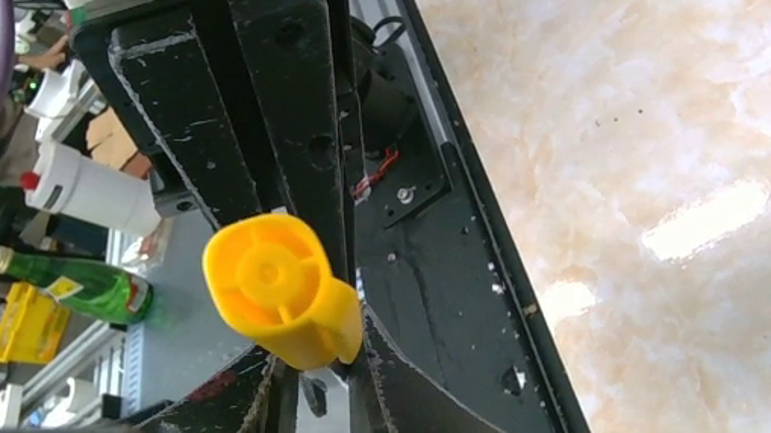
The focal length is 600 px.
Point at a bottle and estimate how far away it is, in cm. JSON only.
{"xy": [103, 291], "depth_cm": 72.1}
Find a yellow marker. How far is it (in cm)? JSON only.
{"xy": [274, 291], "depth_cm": 9.4}
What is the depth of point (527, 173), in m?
0.429
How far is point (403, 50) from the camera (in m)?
0.576
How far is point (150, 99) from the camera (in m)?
0.142
